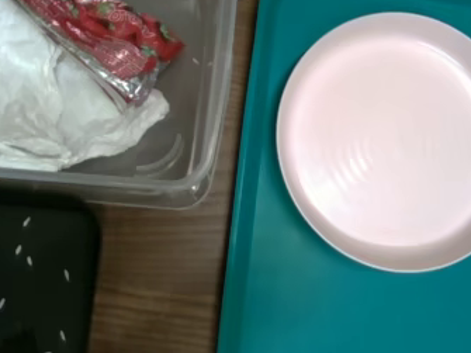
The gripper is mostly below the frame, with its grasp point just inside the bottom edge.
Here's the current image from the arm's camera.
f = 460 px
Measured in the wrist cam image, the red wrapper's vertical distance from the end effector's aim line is 3.1 cm up.
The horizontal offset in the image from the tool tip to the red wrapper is 9.0 cm left.
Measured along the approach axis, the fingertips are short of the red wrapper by 22.7 cm.
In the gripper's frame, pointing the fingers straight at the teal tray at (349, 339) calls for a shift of 6.4 cm right and 16.8 cm down.
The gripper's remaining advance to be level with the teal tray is 17.5 cm.
